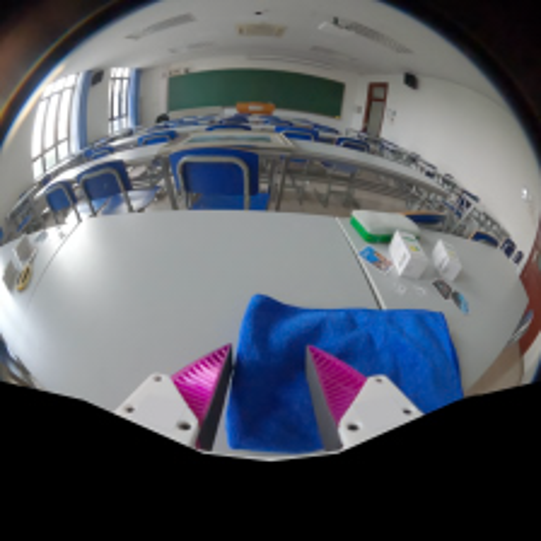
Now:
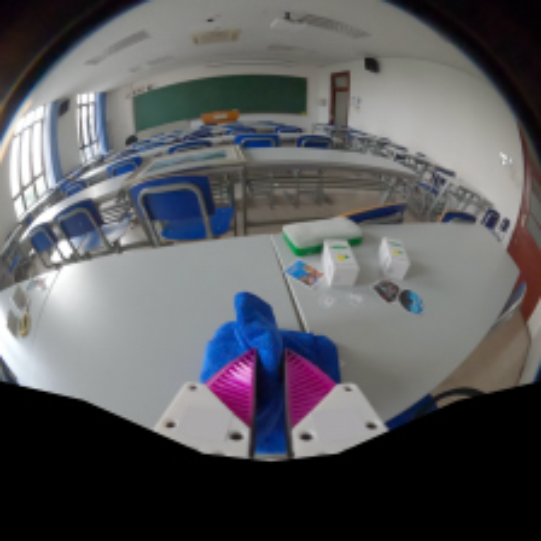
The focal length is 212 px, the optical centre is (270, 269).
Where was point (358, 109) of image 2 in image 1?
[392, 122]
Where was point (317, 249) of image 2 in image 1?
[386, 239]
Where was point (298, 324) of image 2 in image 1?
[376, 305]
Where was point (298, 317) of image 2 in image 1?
[375, 299]
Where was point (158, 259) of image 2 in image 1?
[211, 220]
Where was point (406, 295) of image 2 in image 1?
[457, 296]
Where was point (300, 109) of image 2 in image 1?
[335, 113]
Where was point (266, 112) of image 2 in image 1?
[301, 110]
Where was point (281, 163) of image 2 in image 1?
[327, 156]
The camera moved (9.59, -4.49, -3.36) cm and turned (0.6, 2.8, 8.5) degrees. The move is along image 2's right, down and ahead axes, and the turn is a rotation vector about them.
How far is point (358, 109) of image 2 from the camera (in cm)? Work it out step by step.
In image 1: (392, 122)
Lens distortion: too large to triangulate
Depth by eye ≈ 387.8 cm
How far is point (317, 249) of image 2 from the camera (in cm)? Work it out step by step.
In image 1: (386, 239)
Lens distortion: too large to triangulate
Depth by eye ≈ 39.9 cm
